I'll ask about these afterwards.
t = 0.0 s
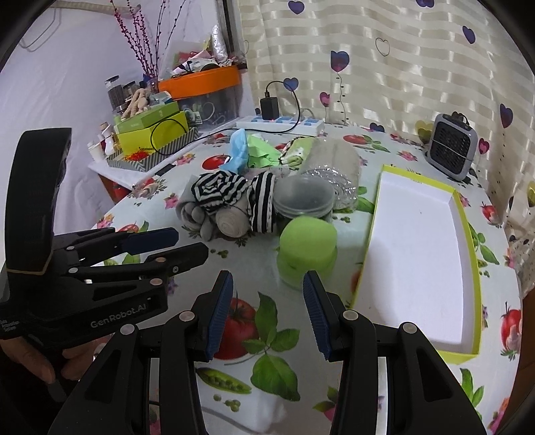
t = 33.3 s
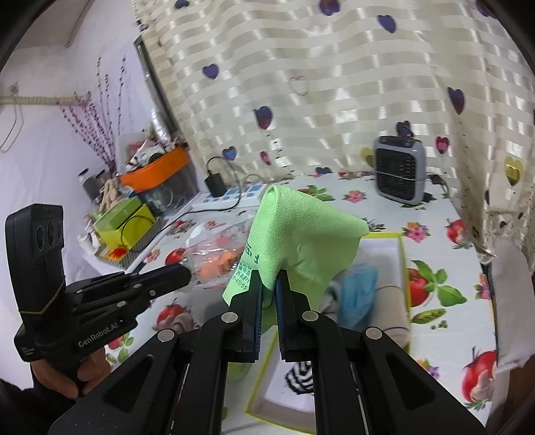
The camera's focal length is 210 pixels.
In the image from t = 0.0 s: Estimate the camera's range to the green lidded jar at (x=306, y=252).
137 mm

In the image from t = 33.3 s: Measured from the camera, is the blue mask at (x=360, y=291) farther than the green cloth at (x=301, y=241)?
Yes

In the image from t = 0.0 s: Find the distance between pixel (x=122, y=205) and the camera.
311 mm

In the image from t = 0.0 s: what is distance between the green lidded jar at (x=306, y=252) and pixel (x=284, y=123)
384 mm

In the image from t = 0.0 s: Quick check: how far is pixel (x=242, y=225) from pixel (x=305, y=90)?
443 mm

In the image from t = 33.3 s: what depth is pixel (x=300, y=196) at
104 mm

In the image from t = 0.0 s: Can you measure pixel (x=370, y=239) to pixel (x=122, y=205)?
391 mm

